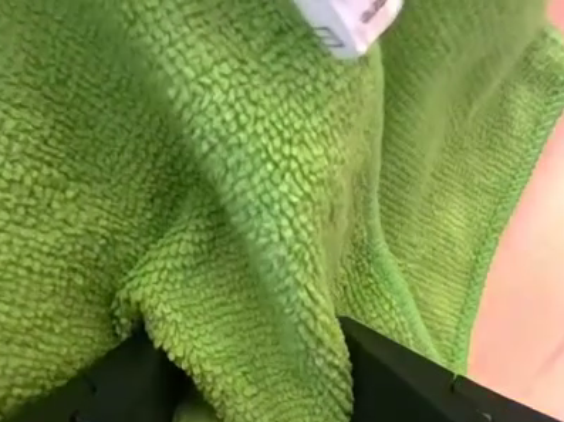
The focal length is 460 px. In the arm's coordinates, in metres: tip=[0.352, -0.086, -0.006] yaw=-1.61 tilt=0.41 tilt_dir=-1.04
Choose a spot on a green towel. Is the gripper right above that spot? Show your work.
Green towel: at (236, 306)
Where the gripper would land: (260, 340)
Offset right in the picture ≈ -0.012 m
Offset up in the picture ≈ 0.013 m
Picture right, in the arm's axes = (cos(yaw), sin(yaw)) = (cos(-1.61), sin(-1.61)) = (-0.039, -0.999)
Picture up, in the arm's axes = (-sin(yaw), cos(yaw)) = (0.999, -0.039)
Move = offset right × picture right + offset up × picture up = -0.012 × (-0.039, -0.999) + 0.013 × (0.999, -0.039) = (0.013, 0.011) m
Goal = tip + move = (0.352, -0.086) + (0.013, 0.011) = (0.365, -0.075) m
Distance to move = √(0.013² + 0.011²) = 0.017 m
Lined up (within 0.02 m)? 0.017 < 0.02, so yes
